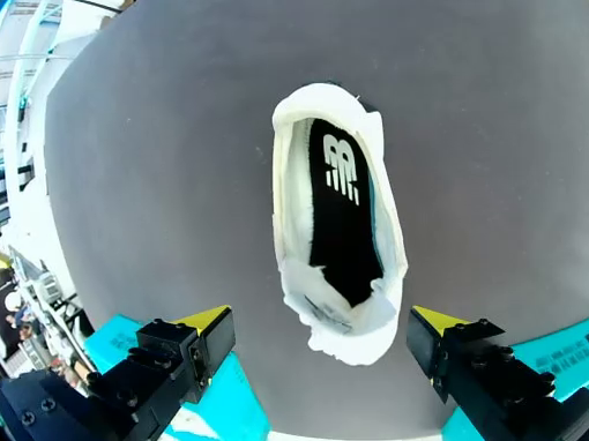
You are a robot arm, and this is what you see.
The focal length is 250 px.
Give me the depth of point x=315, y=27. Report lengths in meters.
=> Maybe 0.199m.
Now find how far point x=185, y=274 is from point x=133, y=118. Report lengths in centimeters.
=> I'd say 25.1cm.
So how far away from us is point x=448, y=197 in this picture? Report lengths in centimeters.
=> About 21.5cm.
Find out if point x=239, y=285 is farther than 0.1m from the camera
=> Yes
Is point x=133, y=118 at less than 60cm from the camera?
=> Yes
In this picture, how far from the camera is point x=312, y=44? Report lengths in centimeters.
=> I'd estimate 20.6cm.
